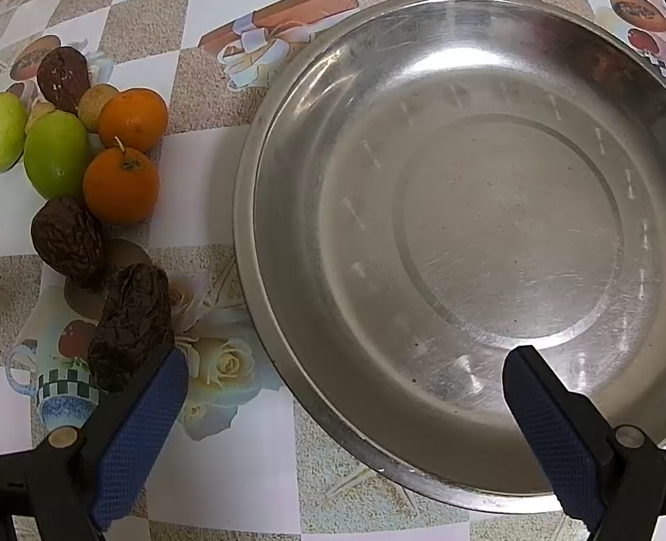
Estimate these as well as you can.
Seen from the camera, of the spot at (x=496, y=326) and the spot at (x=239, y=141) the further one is the spot at (x=239, y=141).
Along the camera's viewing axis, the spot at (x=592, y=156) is 179 mm out.
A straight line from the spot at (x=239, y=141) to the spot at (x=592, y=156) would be 178 mm long.
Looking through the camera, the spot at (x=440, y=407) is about 154 mm away.
